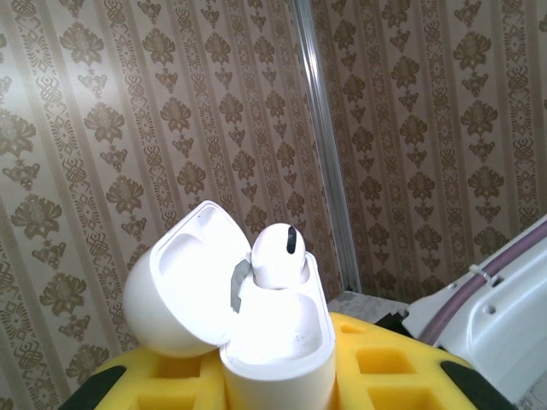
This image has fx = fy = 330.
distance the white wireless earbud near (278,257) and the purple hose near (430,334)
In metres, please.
0.150 m
